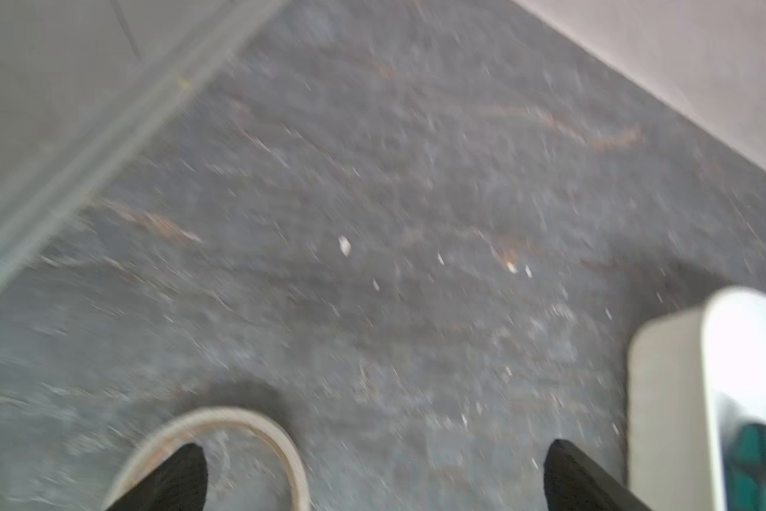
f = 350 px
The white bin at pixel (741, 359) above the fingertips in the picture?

Yes

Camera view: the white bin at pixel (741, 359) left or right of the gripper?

Right

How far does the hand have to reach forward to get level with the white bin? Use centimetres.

15.9 centimetres

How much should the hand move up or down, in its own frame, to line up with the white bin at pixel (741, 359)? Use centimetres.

9.6 centimetres down

